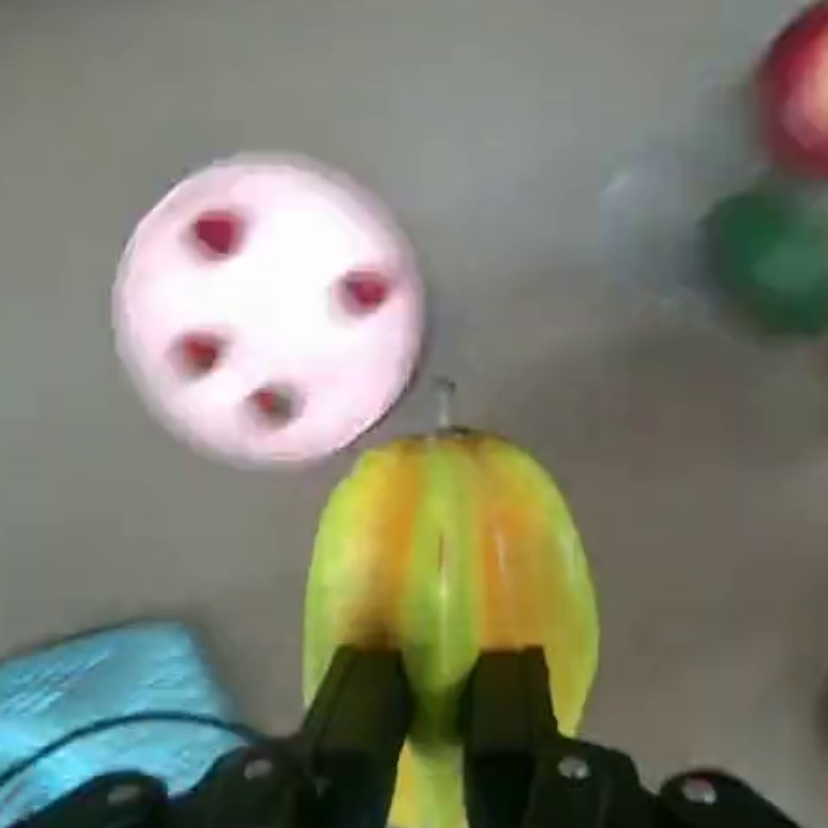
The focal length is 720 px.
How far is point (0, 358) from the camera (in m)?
0.526
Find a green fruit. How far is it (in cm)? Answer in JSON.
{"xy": [769, 247], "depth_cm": 40.4}
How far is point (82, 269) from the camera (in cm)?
50.4
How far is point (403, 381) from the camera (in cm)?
50.1
